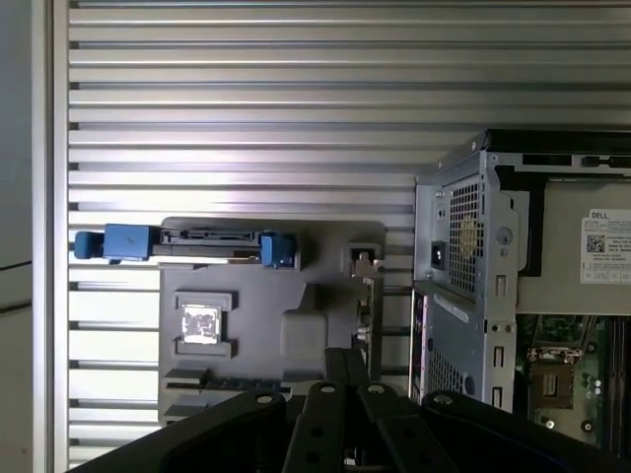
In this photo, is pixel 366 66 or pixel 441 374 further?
pixel 366 66

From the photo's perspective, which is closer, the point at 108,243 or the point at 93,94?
the point at 108,243

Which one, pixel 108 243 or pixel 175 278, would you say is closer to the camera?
pixel 108 243

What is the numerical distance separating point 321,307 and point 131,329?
7.54 inches

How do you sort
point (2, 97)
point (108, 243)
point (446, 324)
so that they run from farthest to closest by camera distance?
point (2, 97)
point (446, 324)
point (108, 243)

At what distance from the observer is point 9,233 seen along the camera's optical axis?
4.089ft

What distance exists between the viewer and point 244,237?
0.742 feet

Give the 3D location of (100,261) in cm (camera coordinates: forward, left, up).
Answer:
(38.7, 21.6, -2.1)

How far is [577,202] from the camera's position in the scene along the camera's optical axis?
219 mm

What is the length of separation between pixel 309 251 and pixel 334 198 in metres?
0.06

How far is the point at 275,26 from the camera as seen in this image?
375 mm

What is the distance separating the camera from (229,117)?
1.243 feet

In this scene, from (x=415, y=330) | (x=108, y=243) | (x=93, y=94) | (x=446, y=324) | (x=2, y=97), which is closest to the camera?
(x=108, y=243)

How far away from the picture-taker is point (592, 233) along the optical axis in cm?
21.9

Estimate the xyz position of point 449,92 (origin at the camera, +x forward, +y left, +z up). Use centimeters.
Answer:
(37.1, -12.7, 14.2)

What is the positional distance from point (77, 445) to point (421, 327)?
0.36 metres

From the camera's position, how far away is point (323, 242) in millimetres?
372

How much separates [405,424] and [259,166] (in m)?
0.32

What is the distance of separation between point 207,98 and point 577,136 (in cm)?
31.2

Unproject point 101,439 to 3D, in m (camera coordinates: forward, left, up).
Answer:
(0.390, 0.217, -0.202)

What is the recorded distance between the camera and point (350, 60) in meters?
0.37

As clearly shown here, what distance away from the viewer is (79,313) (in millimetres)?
387

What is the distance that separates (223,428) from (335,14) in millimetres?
386
